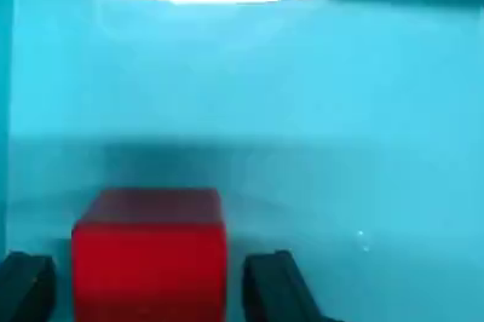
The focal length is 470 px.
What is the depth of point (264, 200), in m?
0.20
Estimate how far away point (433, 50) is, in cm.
18.8
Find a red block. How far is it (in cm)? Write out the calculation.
Pixel: (150, 318)
Opposite edges: (71, 279), (225, 279)
Apparent size = 225 - 71 = 154 px
Actual size ~ 4.8 cm
Distance from the camera = focal length * actual size / apparent size = 470 * 4.8 / 154 = 14.6 cm
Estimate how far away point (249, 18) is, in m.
0.19
